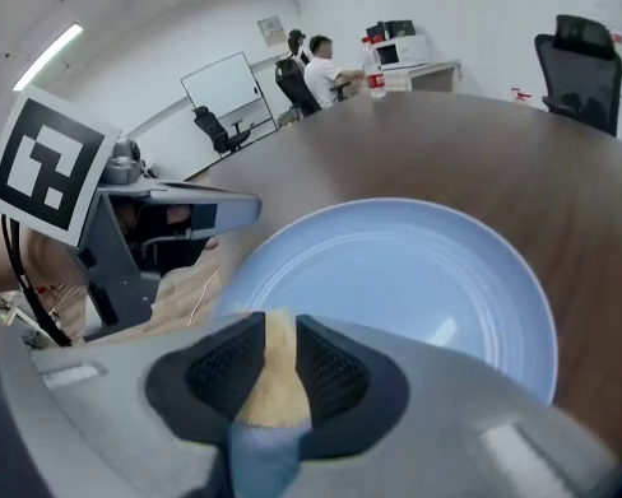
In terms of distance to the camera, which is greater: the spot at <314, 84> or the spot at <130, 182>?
The spot at <314, 84>
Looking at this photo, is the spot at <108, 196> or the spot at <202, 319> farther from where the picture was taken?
The spot at <202, 319>
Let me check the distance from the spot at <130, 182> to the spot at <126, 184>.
0.005 m
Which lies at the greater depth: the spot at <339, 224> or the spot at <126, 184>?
The spot at <339, 224>
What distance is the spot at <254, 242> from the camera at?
0.263 m
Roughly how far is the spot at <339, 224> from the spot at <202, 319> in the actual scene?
1.342 m
